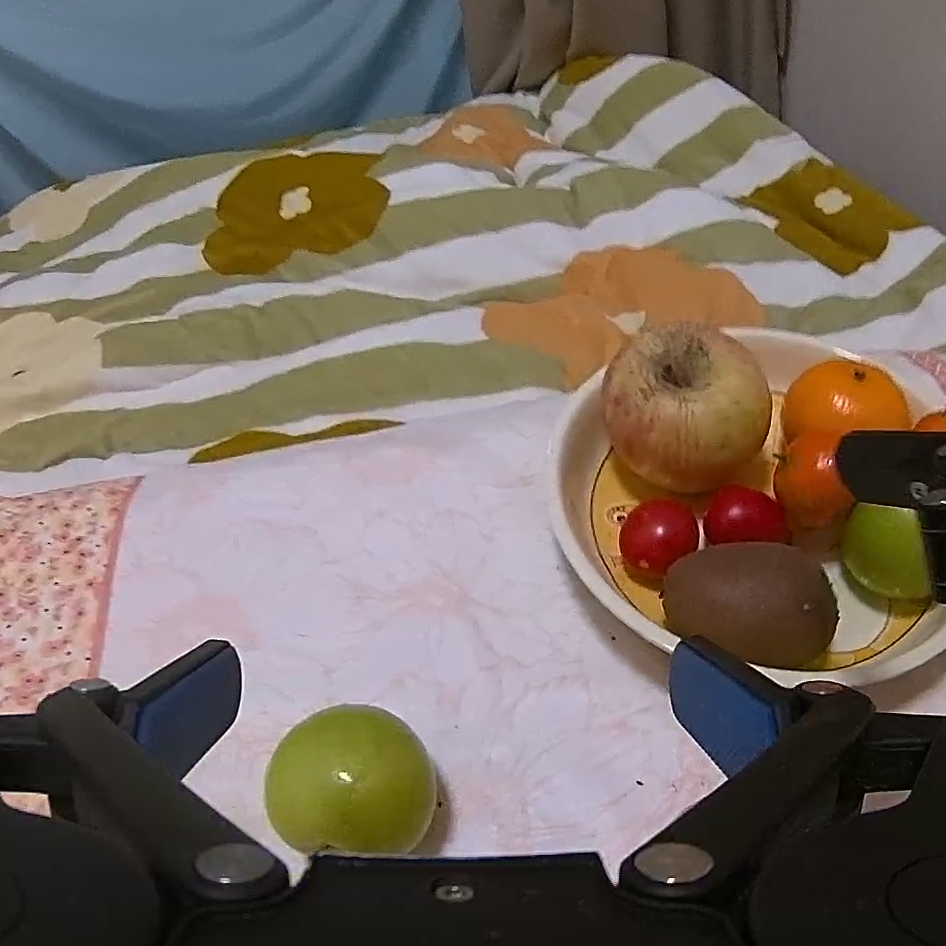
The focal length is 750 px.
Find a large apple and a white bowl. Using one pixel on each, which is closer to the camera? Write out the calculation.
Large apple: pixel (686, 402), depth ≈ 28.0 cm
White bowl: pixel (930, 635), depth ≈ 22.5 cm
Comparison: 22.5 < 28.0
Closer: white bowl
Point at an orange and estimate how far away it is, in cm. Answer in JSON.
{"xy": [808, 486], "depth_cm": 26.5}
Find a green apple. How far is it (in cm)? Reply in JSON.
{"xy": [348, 780], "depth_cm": 20.8}
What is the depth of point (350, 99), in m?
1.345
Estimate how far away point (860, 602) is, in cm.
26.8
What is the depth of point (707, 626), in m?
0.245
